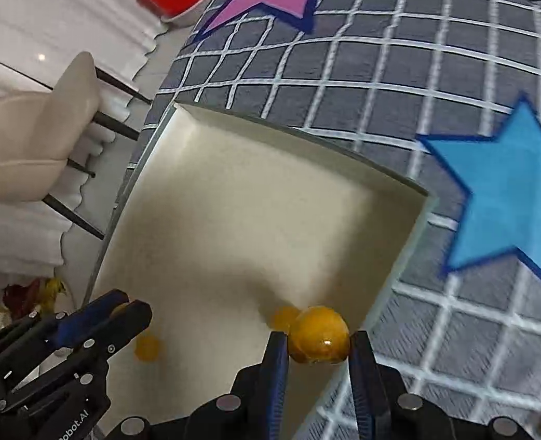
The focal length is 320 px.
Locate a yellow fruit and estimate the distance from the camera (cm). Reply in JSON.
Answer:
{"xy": [320, 335], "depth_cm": 11.0}

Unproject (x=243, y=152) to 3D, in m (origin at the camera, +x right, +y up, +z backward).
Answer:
(-0.021, 0.051, -0.239)

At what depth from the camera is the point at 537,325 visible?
12.2 cm

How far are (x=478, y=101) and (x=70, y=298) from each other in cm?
161.5

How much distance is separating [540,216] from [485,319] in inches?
2.75

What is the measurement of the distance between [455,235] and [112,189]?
4.532 feet

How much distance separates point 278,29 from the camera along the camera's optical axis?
264 millimetres

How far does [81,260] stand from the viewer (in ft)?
4.253

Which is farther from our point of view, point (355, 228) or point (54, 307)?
point (54, 307)

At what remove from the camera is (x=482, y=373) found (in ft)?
0.429

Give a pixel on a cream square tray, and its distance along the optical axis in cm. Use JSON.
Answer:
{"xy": [304, 152], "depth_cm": 20.2}

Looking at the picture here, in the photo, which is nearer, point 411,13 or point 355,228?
point 355,228

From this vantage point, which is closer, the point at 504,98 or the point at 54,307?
the point at 504,98

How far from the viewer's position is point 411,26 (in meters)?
0.202

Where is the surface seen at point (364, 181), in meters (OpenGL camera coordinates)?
(0.054, 0.024, -0.181)

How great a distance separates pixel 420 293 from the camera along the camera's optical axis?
0.523ft

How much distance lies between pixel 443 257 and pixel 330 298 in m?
0.070

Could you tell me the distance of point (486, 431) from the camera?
5.1 cm

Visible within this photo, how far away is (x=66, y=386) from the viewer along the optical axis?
0.107m
